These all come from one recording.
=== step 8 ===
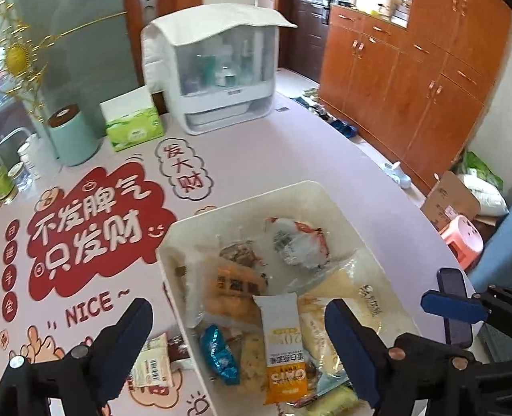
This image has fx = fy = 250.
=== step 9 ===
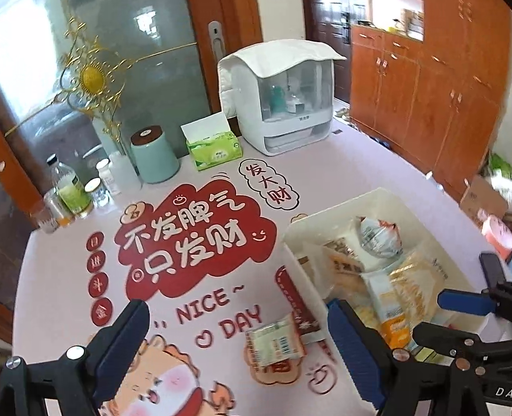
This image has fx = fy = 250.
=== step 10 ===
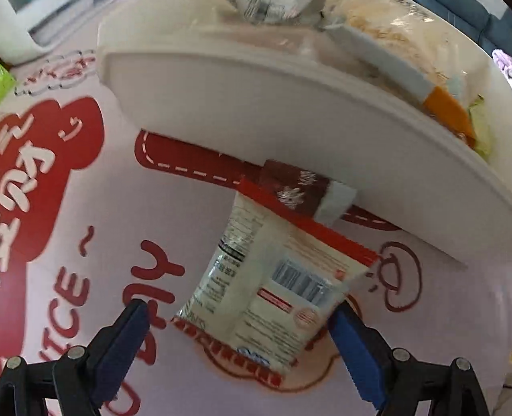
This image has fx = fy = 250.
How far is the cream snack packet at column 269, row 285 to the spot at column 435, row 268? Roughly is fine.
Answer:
Approx. 128 mm
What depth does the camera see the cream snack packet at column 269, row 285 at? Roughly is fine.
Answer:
Approx. 101 mm
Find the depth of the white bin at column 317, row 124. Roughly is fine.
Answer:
Approx. 96 mm
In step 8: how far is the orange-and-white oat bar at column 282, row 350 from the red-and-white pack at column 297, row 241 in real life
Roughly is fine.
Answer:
Approx. 146 mm
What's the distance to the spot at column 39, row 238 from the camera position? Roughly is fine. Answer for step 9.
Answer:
Approx. 533 mm
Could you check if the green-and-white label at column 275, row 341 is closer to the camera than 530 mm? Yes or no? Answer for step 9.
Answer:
Yes
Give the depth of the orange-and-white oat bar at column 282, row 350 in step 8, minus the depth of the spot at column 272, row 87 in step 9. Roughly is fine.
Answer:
-306 mm
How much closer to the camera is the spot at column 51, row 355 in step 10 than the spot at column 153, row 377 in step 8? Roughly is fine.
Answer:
118 mm
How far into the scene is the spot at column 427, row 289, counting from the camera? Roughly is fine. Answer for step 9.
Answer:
Approx. 293 mm
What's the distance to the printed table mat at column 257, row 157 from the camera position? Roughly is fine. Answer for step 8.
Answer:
Approx. 518 mm
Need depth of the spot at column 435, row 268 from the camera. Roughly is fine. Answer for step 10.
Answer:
Approx. 137 mm
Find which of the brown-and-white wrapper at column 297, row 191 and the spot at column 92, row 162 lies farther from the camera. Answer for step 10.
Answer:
The spot at column 92, row 162
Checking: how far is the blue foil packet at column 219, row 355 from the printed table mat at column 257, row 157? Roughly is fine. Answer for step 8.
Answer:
Approx. 394 mm
